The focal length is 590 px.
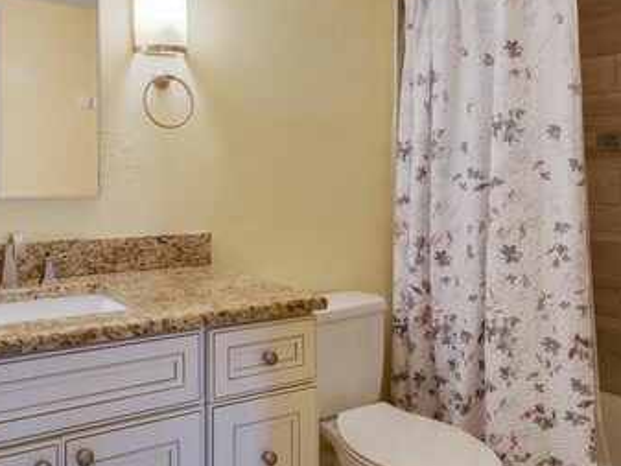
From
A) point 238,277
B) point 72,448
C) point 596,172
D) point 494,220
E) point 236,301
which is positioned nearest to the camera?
point 72,448

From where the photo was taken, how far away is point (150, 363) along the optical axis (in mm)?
1243

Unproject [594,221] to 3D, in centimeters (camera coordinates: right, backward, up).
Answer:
(117, -271, 6)

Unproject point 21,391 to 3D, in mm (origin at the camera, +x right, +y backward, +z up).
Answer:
(-556, -1073, -306)

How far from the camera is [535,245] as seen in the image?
203 centimetres

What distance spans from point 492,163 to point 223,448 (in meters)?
1.29

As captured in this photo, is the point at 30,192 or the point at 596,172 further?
the point at 596,172

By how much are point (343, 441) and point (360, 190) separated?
0.99m

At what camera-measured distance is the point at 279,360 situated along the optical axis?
1443mm

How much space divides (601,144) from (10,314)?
2.39 meters

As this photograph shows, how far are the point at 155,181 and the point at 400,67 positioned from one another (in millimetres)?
1197

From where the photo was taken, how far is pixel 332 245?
2326 mm

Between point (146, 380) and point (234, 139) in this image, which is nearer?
point (146, 380)

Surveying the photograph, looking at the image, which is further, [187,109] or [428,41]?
[428,41]

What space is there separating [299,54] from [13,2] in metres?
1.03

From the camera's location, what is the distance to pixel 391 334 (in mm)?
2520

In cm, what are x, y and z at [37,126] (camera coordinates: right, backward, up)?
(-79, -159, 31)

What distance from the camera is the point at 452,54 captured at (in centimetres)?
228

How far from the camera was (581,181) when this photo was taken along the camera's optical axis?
6.24ft

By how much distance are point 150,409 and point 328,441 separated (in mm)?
878

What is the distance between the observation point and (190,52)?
1874 mm

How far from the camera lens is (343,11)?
2.30 meters

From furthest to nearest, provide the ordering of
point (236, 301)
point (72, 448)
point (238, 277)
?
point (238, 277)
point (236, 301)
point (72, 448)
